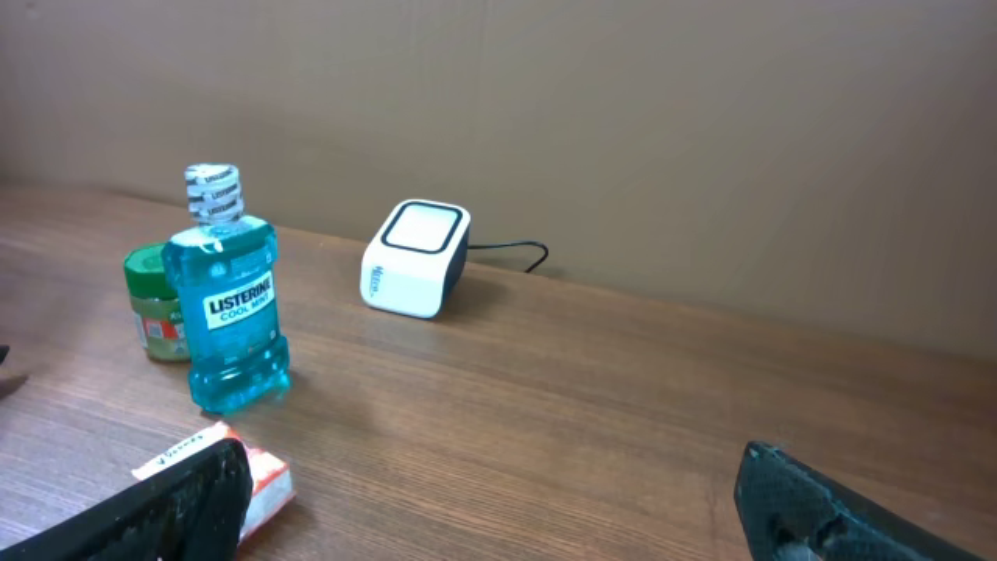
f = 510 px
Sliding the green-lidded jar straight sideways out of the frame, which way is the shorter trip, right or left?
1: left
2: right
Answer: 1
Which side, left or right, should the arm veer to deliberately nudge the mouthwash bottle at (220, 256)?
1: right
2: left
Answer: 2
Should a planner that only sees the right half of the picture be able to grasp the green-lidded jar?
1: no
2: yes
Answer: 1
